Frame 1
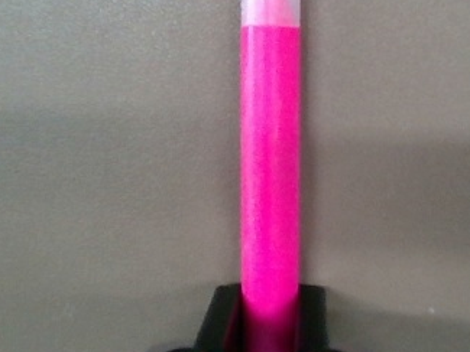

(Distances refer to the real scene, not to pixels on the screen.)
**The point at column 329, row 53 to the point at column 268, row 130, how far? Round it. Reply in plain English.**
Between the point at column 329, row 53 and the point at column 268, row 130, the distance is 3 cm.

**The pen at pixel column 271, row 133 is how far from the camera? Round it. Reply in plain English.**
In camera coordinates, the pen at pixel column 271, row 133 has a depth of 14 cm.

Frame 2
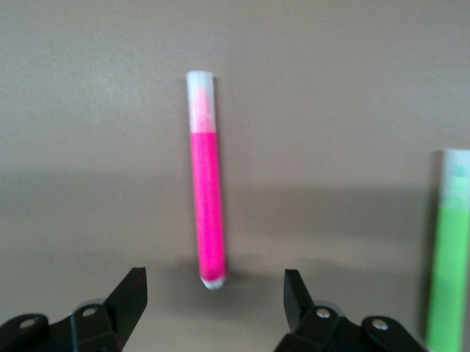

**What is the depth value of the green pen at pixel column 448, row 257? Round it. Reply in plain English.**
The green pen at pixel column 448, row 257 sits 17 cm from the camera.

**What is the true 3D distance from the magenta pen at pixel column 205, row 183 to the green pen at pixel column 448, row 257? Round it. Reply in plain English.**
The distance of the magenta pen at pixel column 205, row 183 from the green pen at pixel column 448, row 257 is about 15 cm.

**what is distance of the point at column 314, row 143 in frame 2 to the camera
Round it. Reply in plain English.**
The photo places the point at column 314, row 143 in frame 2 at a depth of 17 cm.

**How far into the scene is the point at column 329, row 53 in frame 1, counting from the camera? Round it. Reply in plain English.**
The distance from the camera to the point at column 329, row 53 in frame 1 is 14 cm.

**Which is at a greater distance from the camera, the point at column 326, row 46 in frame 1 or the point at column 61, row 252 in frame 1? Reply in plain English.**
Of the point at column 326, row 46 in frame 1 and the point at column 61, row 252 in frame 1, the camera is farther from the point at column 61, row 252 in frame 1.

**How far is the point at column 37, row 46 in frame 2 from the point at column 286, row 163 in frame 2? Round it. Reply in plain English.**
Going straight from the point at column 37, row 46 in frame 2 to the point at column 286, row 163 in frame 2 covers 18 cm.

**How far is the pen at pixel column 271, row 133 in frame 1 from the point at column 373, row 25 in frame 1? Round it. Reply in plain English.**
Measured in 3D, the distance from the pen at pixel column 271, row 133 in frame 1 to the point at column 373, row 25 in frame 1 is 4 cm.

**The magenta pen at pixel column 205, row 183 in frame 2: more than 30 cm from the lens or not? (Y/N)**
N

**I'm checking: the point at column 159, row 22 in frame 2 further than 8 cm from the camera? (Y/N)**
Y

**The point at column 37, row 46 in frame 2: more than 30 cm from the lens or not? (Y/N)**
N

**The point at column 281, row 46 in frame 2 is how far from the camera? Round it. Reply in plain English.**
By my estimate, the point at column 281, row 46 in frame 2 is 17 cm from the camera.

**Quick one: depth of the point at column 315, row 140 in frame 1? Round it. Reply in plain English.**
The point at column 315, row 140 in frame 1 sits 15 cm from the camera.

